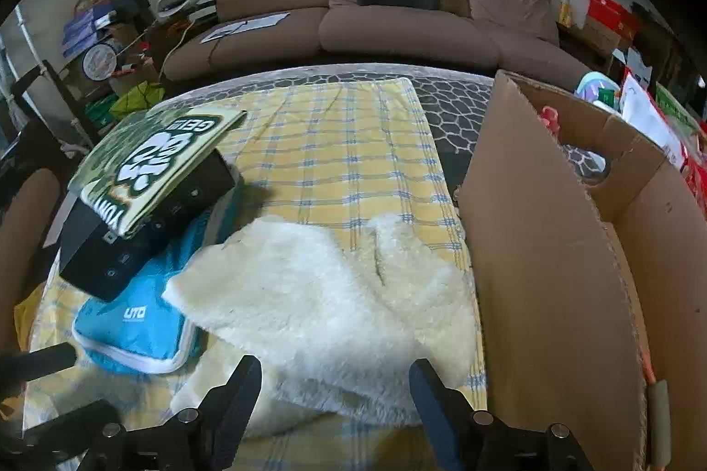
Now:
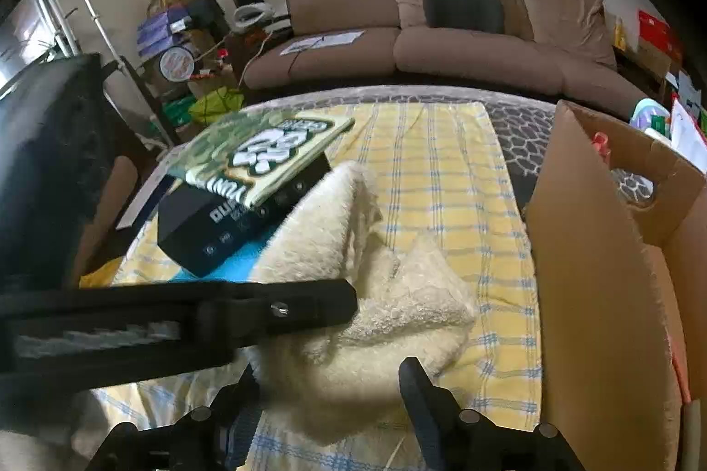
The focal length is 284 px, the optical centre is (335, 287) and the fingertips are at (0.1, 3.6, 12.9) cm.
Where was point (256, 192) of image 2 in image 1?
[132, 215]
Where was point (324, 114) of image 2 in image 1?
[223, 107]
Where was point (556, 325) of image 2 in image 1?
[499, 322]
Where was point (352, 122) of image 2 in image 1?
[243, 115]
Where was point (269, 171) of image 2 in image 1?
[147, 187]
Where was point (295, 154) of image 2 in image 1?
[174, 164]
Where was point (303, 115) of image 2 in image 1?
[196, 111]
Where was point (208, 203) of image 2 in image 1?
[100, 225]
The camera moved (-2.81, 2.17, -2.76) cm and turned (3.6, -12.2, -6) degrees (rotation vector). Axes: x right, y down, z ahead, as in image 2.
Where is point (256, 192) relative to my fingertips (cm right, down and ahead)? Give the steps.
In image 1: (132, 215)
Lens distortion: too large to triangulate
Depth ≈ 18.4 cm
Right of the camera ≈ -5.5 cm
Down from the camera ≈ -6.7 cm
Offset = (right, down, depth) - fingertips = (-5.5, -6.7, 18.4) - (0.1, 3.6, 12.9) = (-5.6, -10.3, 5.5) cm
Would the fingertips close on that exact spot? no
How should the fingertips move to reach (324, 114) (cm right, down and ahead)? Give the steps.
In image 1: (223, 107)
Lens distortion: too large to triangulate
Depth ≈ 22.1 cm
Right of the camera ≈ -1.0 cm
Down from the camera ≈ -15.6 cm
Offset = (right, down, depth) - fingertips = (-1.0, -15.6, 22.1) - (0.1, 3.6, 12.9) = (-1.1, -19.2, 9.2) cm
Would the fingertips close on that exact spot? no
